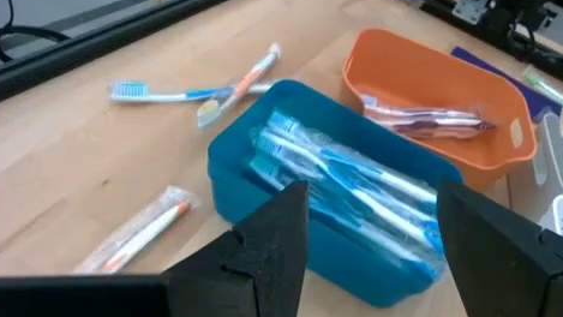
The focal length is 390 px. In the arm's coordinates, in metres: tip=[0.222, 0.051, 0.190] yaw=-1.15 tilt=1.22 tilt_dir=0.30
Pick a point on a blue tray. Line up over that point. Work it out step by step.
Blue tray: pixel (322, 210)
Going straight down, the gripper lands: below the picture
Offset right in the picture ≈ 0.027 m
Offset up in the picture ≈ 0.110 m
Picture right, in the arm's axes = (cos(yaw), sin(yaw)) = (cos(-1.15), sin(-1.15)) = (0.408, -0.913)
Picture up, in the arm's axes = (-sin(yaw), cos(yaw)) = (0.913, 0.408)
Move = offset right * picture right + offset up * picture up = 0.027 * (0.408, -0.913) + 0.110 * (0.913, 0.408) = (0.111, 0.020) m
Target = tip + move = (0.222, 0.051) + (0.111, 0.020) = (0.333, 0.071) m
Length of the move = sqrt(0.111^2 + 0.020^2) = 0.113 m
Lined up already (within 0.02 m)? 0.113 >= 0.02, so no
